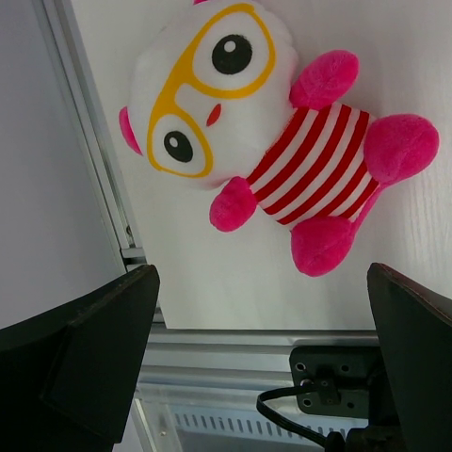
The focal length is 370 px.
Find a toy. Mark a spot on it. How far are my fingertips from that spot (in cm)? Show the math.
Where the fingertips would meet: at (261, 274), depth ≈ 14.9 cm
Toy: at (217, 115), depth ≈ 20.2 cm
Ahead = object depth - fingertip depth = 20.2 - 14.9 = 5.3 cm
Right of the fingertips ≈ -2.4 cm
Down from the fingertips ≈ -8.0 cm
Straight-line distance = √(ahead² + right² + down²) = √(5.3² + (-2.4)² + (-8.0)²) = 9.9 cm
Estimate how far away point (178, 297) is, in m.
0.359
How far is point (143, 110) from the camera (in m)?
0.219
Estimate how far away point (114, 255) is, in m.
0.398
